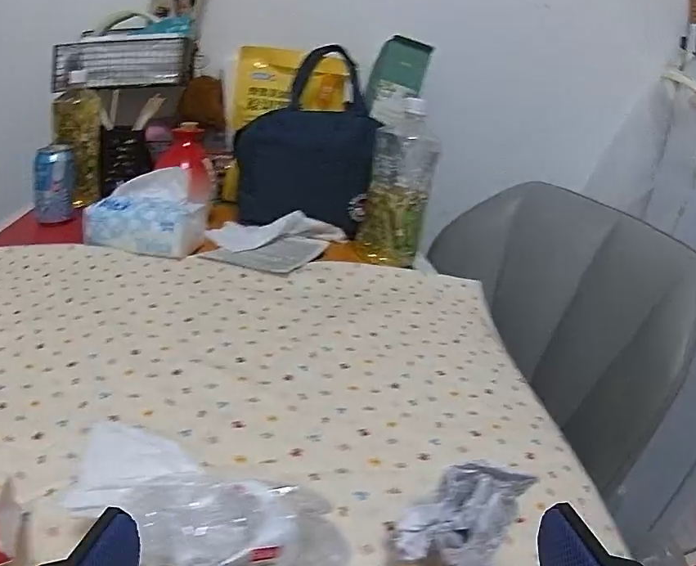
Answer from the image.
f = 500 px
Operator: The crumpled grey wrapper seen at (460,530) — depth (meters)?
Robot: 0.223
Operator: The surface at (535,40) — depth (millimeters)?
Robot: 1006
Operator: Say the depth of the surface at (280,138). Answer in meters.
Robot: 0.696
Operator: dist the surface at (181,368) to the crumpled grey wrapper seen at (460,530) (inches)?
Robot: 9.9
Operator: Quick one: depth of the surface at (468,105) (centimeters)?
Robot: 104.7
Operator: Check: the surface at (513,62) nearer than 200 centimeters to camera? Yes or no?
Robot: yes
